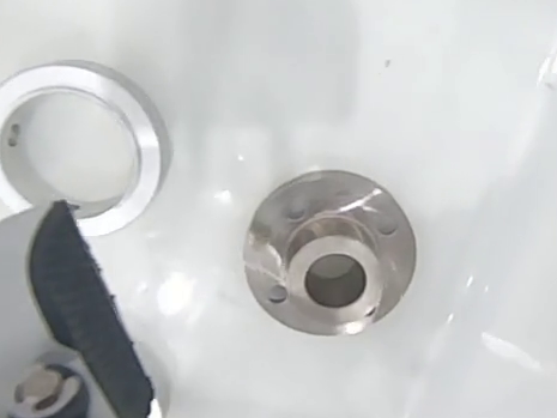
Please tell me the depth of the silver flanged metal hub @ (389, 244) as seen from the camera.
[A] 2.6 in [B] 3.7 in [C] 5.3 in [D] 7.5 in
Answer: D
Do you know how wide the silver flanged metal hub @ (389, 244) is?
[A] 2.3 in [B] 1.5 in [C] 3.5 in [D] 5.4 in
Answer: A
